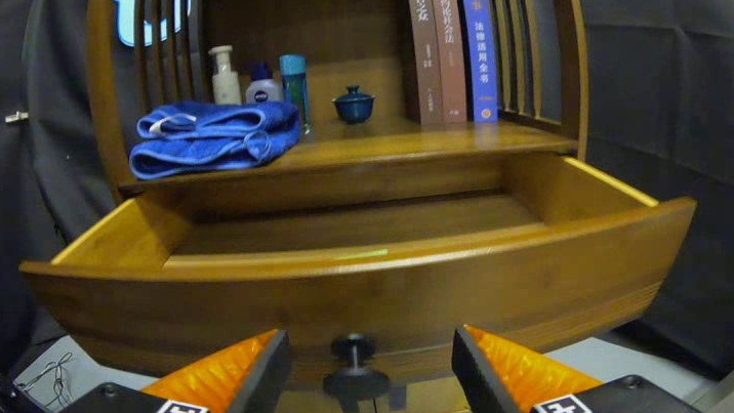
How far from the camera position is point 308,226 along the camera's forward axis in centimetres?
43.9

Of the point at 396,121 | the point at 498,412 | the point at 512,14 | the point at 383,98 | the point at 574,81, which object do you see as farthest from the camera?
the point at 383,98

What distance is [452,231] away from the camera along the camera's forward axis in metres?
0.395

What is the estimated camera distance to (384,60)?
591mm

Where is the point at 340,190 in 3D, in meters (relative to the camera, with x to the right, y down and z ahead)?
(-0.037, -0.027, 0.479)

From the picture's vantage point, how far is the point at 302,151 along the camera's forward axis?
37.9 cm

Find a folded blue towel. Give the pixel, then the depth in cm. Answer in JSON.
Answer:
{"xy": [215, 136], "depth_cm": 31.9}

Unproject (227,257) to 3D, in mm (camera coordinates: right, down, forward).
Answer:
(-169, 72, 379)

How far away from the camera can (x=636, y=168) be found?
0.673 metres

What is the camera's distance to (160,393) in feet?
0.254

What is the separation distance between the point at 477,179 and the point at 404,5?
1.121 feet

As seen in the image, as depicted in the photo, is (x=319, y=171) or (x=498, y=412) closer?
(x=498, y=412)

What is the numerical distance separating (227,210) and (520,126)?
45.5 centimetres

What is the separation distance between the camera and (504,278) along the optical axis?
0.519 feet

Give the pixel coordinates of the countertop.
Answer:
(414, 140)

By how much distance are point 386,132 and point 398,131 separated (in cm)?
1.6

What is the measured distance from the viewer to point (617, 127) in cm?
69.3

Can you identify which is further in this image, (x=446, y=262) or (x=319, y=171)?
(x=319, y=171)

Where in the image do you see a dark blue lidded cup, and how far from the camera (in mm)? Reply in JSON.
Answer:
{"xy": [354, 106], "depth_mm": 520}

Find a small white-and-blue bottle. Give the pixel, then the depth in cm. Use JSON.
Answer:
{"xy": [262, 86], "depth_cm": 50.1}

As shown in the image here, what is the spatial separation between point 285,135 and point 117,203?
23.5 cm
